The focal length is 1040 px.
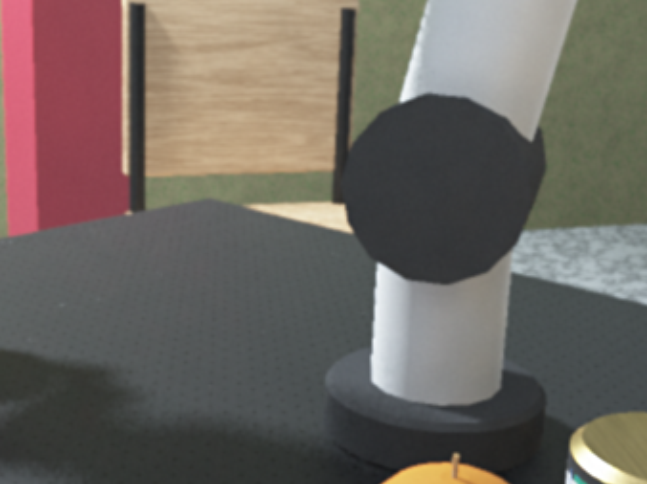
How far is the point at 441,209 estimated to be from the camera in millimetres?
572

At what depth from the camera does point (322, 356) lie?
0.784 m

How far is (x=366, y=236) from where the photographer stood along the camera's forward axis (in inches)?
23.14

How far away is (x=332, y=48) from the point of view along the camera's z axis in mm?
1876

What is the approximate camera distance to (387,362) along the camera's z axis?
629mm

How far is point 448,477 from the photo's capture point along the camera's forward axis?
440 millimetres

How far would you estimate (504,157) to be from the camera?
556 mm

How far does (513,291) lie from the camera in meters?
0.966
